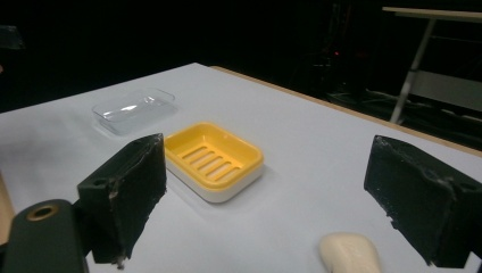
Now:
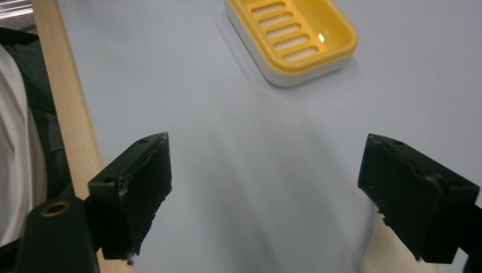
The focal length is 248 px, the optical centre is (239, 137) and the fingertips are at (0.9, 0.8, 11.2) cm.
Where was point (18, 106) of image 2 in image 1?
out of view
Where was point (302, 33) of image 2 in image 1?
[225, 161]
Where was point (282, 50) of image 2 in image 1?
[213, 177]
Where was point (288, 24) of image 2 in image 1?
[212, 159]
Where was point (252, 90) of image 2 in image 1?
[199, 213]
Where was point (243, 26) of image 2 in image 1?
[179, 169]
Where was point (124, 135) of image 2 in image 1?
out of view
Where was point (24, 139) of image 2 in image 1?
out of view
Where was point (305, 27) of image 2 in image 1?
[225, 157]
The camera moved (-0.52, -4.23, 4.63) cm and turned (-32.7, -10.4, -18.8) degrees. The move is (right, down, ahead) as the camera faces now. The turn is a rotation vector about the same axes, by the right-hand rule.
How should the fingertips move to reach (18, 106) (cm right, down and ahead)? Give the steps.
Same point in image 1: out of view, so can't triangulate
Depth by eye ≈ 24.5 cm
Right of the camera ≈ -22.1 cm
Down from the camera ≈ -3.1 cm
Offset = (right, down, depth) - fingertips = (-22.1, -3.1, 24.5) - (0.9, 0.8, 11.2) = (-23.0, -3.9, 13.3) cm
Between the fingers? no
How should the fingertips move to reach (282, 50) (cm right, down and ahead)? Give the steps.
Same point in image 1: (213, 177)
Lens distortion: small
Corrected for the turn = (213, 177) rotated by (32.7, 10.4, 18.8) degrees = (271, 28)
Shift in y = 28 - 50 = -22 px
Pixels from centre = 28 - 137 = -109 px
Depth = (focal length * move down - pixels from centre * move ahead) / shift = (248 * (-4.23) - (-109) * 4.63) / (-22) = (-1049.04 - (-504.67)) / (-22) = -544.37 / (-22) = 24.7 cm
Right of the camera = (x - centre x) * depth / focal length = (282 - 239) * 24.7 / 248 = 4.3 cm
Down from the camera = (y - centre y) * depth / focal length = (50 - 137) * 24.7 / 248 = -8.7 cm
Offset = (right, down, depth) - fingertips = (4.3, -8.7, 24.7) - (0.9, 0.8, 11.2) = (3.4, -9.5, 13.5) cm
Between the fingers? no
